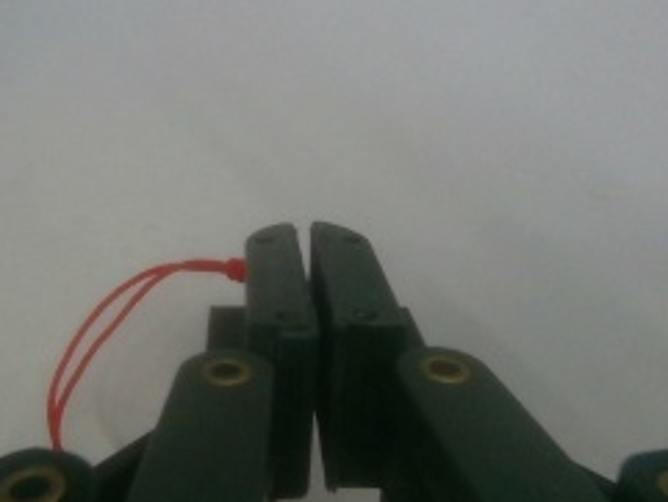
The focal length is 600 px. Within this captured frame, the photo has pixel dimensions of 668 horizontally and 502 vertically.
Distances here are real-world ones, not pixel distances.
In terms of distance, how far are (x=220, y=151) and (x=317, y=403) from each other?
0.323 ft

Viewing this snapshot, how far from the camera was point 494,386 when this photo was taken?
0.070 m

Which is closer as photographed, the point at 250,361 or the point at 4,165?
the point at 250,361

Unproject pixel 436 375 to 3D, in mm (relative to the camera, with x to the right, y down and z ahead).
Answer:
(11, 14, 72)

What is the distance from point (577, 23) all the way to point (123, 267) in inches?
6.07

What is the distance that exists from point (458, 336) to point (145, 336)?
0.071 m

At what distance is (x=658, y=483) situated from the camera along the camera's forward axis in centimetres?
6.1

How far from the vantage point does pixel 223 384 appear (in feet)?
0.222

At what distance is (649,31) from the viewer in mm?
192

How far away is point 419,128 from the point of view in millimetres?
170

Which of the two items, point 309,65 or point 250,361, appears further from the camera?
point 309,65

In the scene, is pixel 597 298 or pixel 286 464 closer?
pixel 286 464

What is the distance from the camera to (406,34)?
19.0cm

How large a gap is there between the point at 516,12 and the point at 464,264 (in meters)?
0.095

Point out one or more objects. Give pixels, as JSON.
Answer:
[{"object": "red string", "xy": [106, 317]}]

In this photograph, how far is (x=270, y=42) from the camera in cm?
18.7

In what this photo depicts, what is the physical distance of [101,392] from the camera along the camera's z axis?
0.128 metres

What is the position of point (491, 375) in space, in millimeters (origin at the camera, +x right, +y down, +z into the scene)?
(18, 14, 72)
